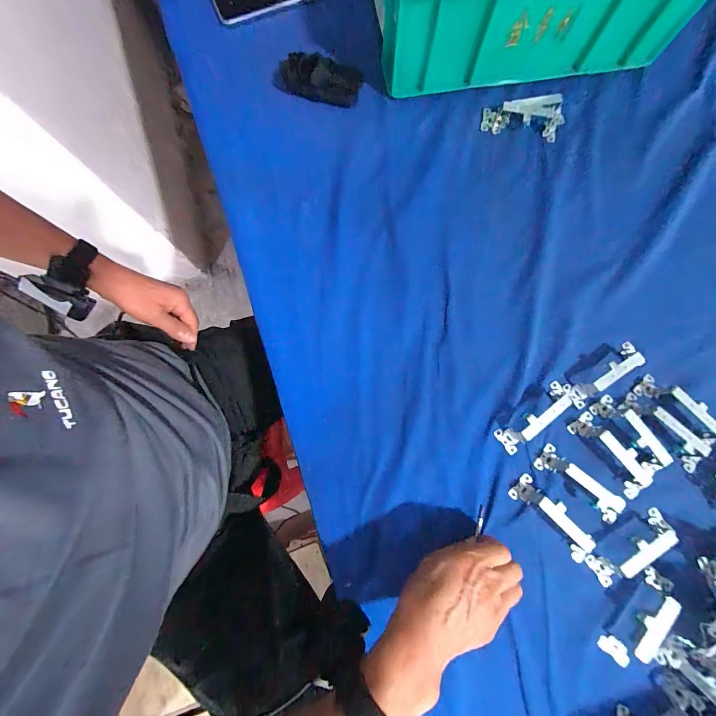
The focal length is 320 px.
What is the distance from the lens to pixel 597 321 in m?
0.428

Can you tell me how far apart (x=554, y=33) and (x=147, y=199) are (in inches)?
42.81

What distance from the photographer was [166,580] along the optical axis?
29.0 cm

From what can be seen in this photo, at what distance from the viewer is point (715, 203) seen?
46.3 cm

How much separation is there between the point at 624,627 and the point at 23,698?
0.508 m

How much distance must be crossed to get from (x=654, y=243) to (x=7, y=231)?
0.779m

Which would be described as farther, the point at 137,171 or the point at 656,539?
the point at 137,171

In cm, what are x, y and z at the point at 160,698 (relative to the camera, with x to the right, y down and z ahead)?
(-55.3, 95.2, 90.1)

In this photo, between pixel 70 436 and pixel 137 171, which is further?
pixel 137 171

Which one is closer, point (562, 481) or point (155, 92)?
point (562, 481)

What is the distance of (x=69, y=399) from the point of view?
21.7 cm

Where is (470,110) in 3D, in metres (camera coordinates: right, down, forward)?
(0.164, -0.361, 0.470)

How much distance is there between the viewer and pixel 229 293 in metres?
1.220

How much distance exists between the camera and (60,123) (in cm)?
86.9

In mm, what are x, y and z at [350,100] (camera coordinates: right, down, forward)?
(-11, -379, 473)

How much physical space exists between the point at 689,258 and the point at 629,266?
89 mm

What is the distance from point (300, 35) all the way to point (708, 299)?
760 mm

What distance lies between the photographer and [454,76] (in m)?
0.453

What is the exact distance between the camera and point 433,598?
0.961 ft

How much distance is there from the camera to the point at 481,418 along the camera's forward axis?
394 millimetres

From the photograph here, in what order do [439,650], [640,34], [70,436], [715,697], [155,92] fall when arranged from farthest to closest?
[155,92] → [640,34] → [715,697] → [439,650] → [70,436]

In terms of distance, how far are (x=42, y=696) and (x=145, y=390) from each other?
0.229m

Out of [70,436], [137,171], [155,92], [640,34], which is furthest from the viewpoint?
[155,92]
